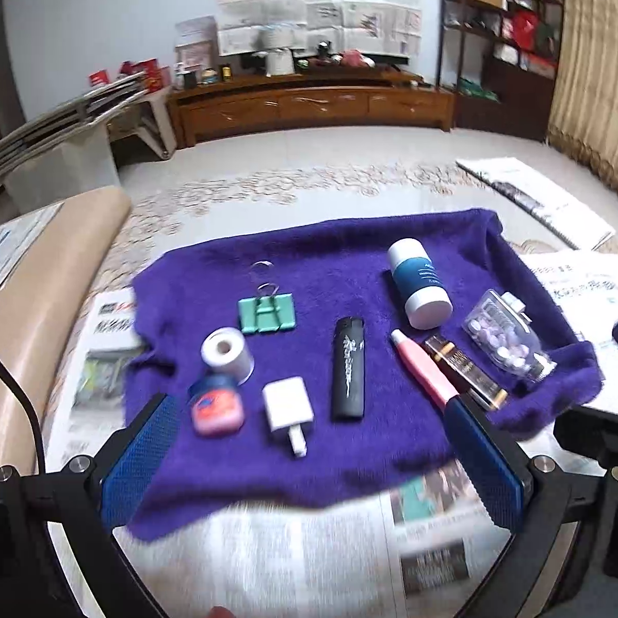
How wide is the green binder clip, so I know how far to open the claw? Answer in cm. Reply in plain English.
Answer: 4.3 cm wide.
From this vantage point, how far off is the green binder clip? Answer in cm. Reply in plain English.
Answer: 24.6 cm from the camera.
camera to the purple towel distance pls
Answer in cm. Reply in plain English.
Answer: Estimated at 29.7 cm.
Distance, the purple towel at pixel (x=332, y=265) to the green binder clip at pixel (x=263, y=313)? Answer in cm. Reply in plain English.
Answer: About 8.8 cm.
